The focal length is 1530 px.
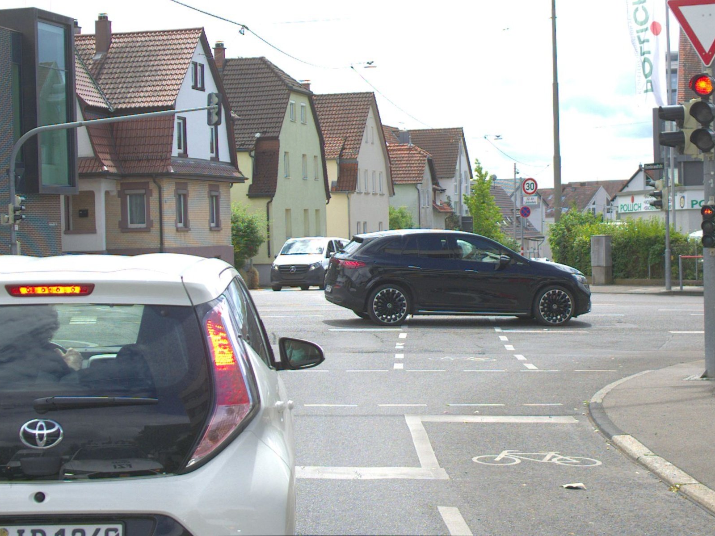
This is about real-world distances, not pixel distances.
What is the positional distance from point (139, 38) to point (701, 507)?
59216mm

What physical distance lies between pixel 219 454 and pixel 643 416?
876 centimetres

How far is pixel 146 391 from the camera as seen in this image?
4.90 meters

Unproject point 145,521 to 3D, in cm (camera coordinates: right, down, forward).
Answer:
(-66, 79, 477)

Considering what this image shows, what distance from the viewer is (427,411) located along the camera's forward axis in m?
14.0

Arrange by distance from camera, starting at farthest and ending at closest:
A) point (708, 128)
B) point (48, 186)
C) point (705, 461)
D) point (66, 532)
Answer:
point (708, 128) → point (48, 186) → point (705, 461) → point (66, 532)

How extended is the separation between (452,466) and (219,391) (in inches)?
232

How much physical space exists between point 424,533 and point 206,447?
3.32m

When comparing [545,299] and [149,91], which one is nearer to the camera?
[545,299]

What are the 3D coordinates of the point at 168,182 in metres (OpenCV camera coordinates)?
(-7.68, -3.44, 62.05)

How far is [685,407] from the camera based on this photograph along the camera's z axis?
13.6 meters

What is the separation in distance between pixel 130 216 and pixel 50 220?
33.7 feet

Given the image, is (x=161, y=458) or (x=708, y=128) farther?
(x=708, y=128)

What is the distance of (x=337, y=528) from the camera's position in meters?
8.35

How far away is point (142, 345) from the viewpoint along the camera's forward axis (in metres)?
4.99

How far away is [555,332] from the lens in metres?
26.3

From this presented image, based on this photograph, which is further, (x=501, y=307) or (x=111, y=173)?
(x=111, y=173)

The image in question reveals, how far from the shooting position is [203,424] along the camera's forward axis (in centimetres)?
480

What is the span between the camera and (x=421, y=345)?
22890mm

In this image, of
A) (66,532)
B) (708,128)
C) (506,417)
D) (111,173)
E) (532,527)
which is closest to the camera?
(66,532)

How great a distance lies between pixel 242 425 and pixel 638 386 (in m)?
11.5

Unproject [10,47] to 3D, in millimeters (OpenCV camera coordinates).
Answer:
(-11301, -7147, 49741)

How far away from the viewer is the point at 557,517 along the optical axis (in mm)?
8678
